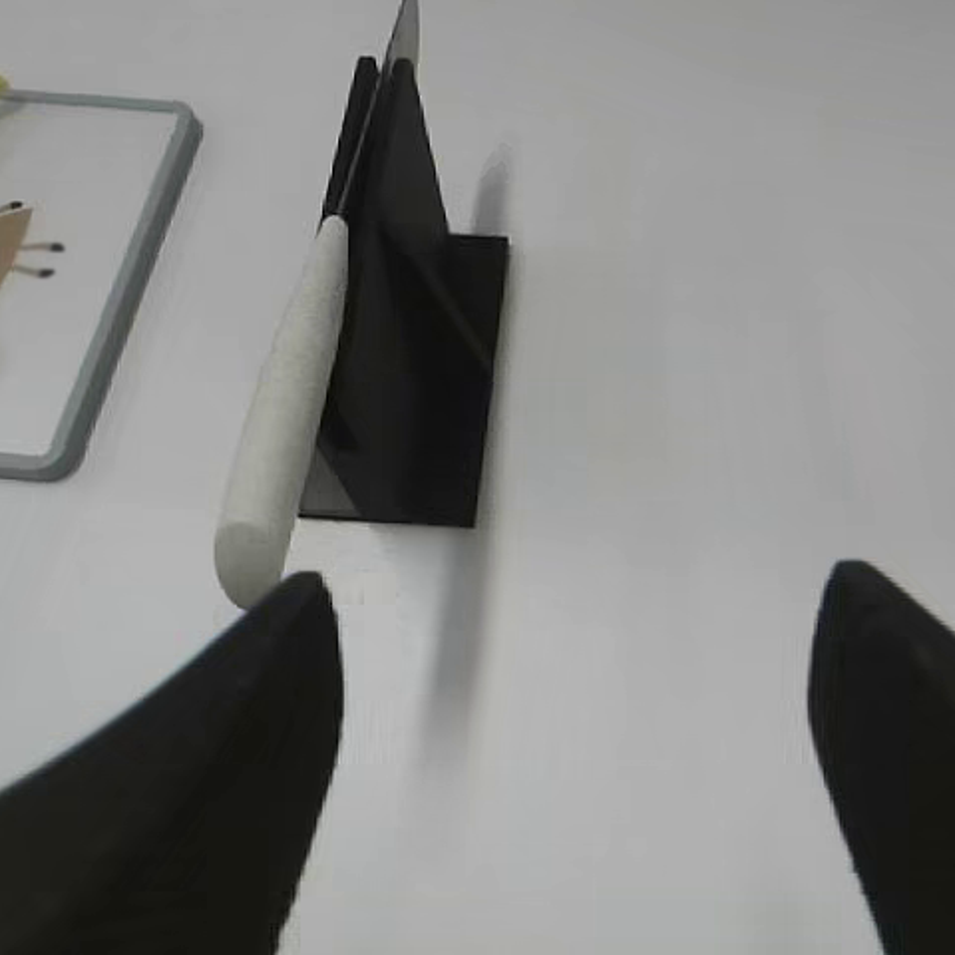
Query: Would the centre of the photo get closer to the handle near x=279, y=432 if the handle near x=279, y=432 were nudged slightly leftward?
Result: no
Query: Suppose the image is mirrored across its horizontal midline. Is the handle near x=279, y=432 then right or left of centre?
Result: left
